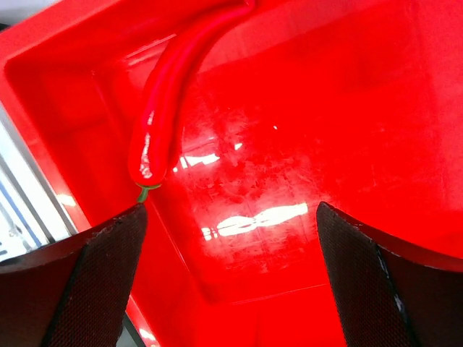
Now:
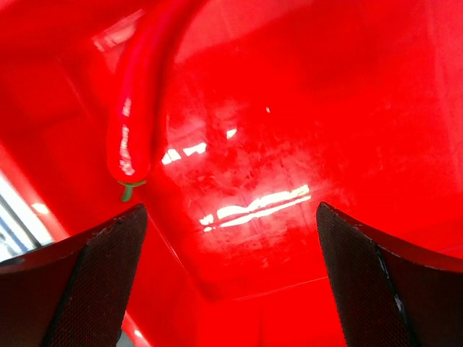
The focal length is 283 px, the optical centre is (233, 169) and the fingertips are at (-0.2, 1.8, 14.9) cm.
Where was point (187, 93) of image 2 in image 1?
[204, 107]
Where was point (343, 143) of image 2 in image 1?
[341, 160]
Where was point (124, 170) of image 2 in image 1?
[143, 174]
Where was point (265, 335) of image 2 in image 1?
[262, 336]
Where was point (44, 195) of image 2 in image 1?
[75, 191]
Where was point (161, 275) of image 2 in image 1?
[168, 274]
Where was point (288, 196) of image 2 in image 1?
[289, 206]
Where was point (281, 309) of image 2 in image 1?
[278, 312]
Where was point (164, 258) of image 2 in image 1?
[171, 259]
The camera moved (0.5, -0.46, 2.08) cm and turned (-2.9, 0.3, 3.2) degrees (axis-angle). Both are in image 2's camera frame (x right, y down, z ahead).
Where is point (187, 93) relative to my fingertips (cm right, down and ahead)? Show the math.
In image 1: (204, 107)
Lens distortion: small
Without the rotation = (204, 107) rotated by (2.9, -0.3, -3.2) degrees = (198, 94)
Parallax in x = 198 − 187 = 11 px
Pixels from centre = 198 − 233 = -35 px
Depth = (focal length × move right − pixels from centre × move ahead) / parallax = (283 × 0.5 − (-35) × 2.08) / 11 = (141.5 − (-72.8)) / 11 = 214.3 / 11 = 19.5 cm
Right of the camera = (x − centre x) × depth / focal length = (187 − 233) × 19.5 / 283 = -3.2 cm
Down from the camera = (y − centre y) × depth / focal length = (93 − 169) × 19.5 / 283 = -5.2 cm
From the fingertips = (right, down, depth) − fingertips = (-3.2, -5.2, 19.5) − (-0.2, 1.8, 14.9) = (-3.0, -7.0, 4.6) cm
If I closed now, would that point be between the fingertips? no
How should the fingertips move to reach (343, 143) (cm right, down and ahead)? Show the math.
In image 1: (341, 160)
Lens distortion: small
Without the rotation = (341, 160) rotated by (2.9, -0.3, -3.2) degrees = (339, 140)
Parallax in x = 339 − 343 = -4 px, too small to triangulate
Depth ≈ 20.3 cm
Right of the camera = (x − centre x) × depth / focal length = (343 − 233) × 20.3 / 283 = 7.9 cm
Down from the camera = (y − centre y) × depth / focal length = (143 − 169) × 20.3 / 283 = -1.9 cm
From the fingertips = (right, down, depth) − fingertips = (7.9, -1.9, 20.3) − (-0.2, 1.8, 14.9) = (8.1, -3.7, 5.4) cm
If I closed now, would that point be between the fingertips? no
